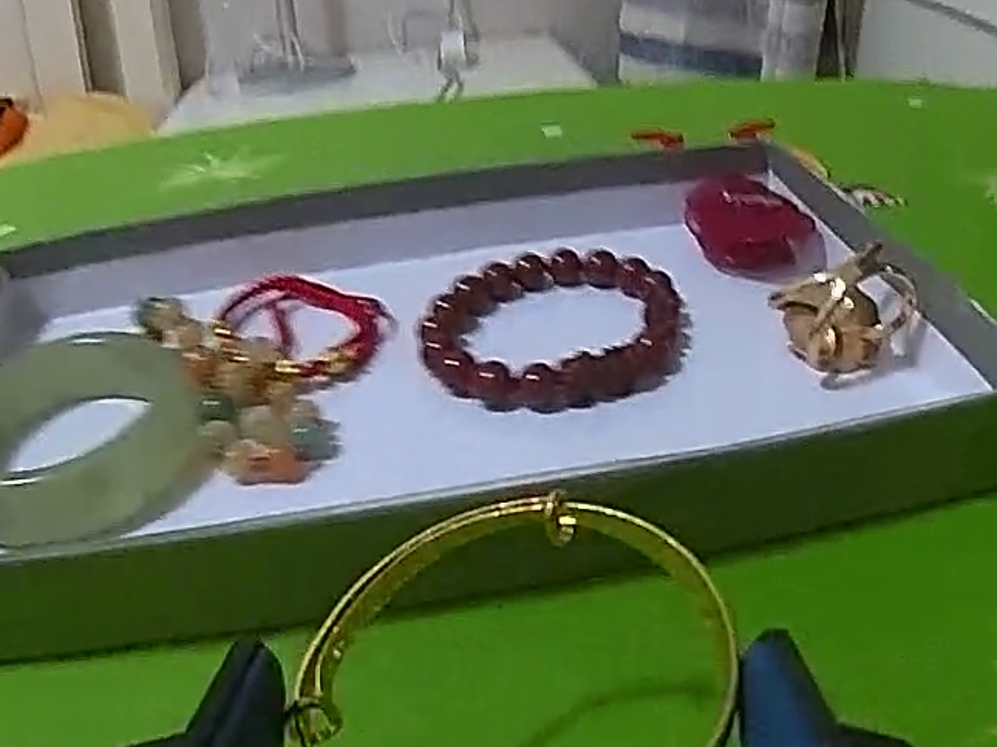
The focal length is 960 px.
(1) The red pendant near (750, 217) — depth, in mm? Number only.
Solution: 302
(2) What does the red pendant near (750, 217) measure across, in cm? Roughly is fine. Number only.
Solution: 5
